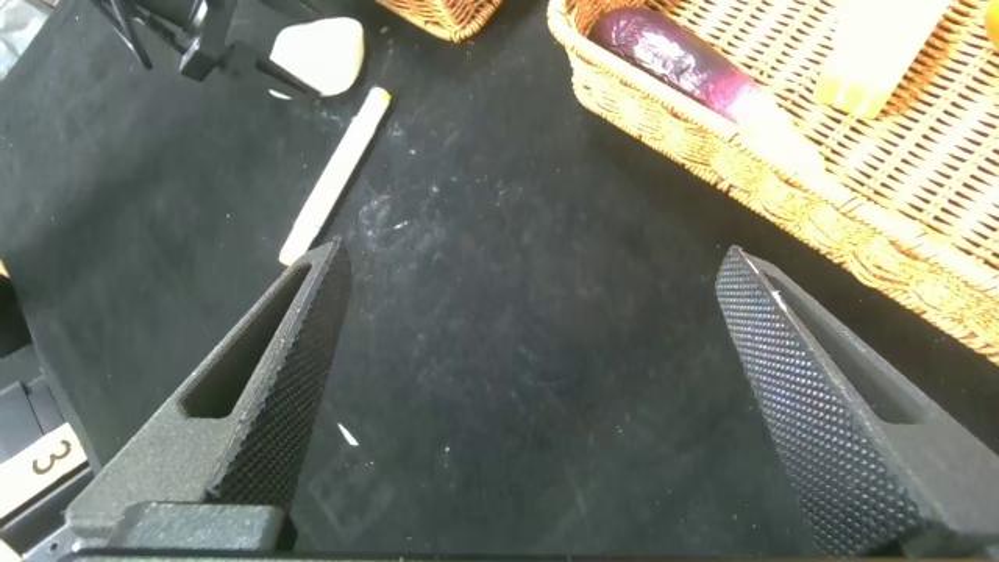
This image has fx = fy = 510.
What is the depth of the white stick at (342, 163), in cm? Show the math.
Actual span: about 15.5 cm
Edges: (285, 265), (383, 91)
Span in pixels = sqrt((383 - 285)^2 + (265 - 91)^2) = 200 px
Distance from the camera = focal length * actual span / span in pixels = 510 * 15.5 / 200 = 39.5 cm
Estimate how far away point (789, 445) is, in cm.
9.7
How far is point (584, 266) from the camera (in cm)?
31.2
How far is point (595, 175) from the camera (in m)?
0.324
